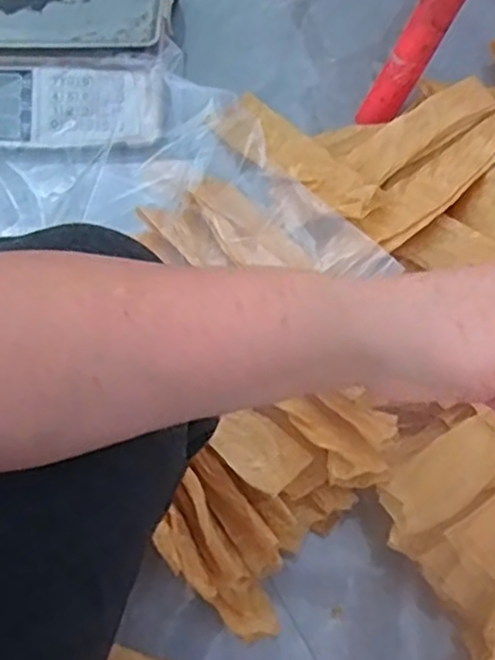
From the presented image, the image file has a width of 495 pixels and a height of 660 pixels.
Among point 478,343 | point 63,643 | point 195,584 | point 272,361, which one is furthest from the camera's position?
point 195,584

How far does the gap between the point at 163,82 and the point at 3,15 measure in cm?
27.1

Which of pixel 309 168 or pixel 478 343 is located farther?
pixel 309 168

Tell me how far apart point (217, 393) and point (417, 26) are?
711mm

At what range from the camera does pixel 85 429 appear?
0.304 metres

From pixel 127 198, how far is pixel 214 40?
1.138 feet

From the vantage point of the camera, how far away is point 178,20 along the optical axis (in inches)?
41.84

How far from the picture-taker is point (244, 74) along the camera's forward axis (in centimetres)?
101.2

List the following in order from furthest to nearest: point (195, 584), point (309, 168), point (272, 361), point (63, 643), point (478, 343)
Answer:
point (309, 168) → point (195, 584) → point (63, 643) → point (272, 361) → point (478, 343)

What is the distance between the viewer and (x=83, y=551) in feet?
1.208

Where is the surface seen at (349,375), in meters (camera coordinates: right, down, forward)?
(0.044, 0.018, 0.295)

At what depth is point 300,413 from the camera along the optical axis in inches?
27.07

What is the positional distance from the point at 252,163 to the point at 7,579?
0.650 metres

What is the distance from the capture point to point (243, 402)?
0.999 feet

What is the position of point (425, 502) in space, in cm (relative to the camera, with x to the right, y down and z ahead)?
(16.5, 15.6, 64.8)

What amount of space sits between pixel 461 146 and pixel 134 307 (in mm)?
689

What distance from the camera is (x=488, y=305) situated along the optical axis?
265 millimetres

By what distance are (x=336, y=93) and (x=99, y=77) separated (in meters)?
0.345

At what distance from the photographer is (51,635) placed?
1.208 feet

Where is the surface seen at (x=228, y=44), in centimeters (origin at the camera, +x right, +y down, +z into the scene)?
(-3.0, -45.4, 104.2)

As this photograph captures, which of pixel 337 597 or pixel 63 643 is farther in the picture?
pixel 337 597

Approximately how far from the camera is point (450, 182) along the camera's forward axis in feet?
2.670

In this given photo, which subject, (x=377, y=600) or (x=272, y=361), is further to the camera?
(x=377, y=600)
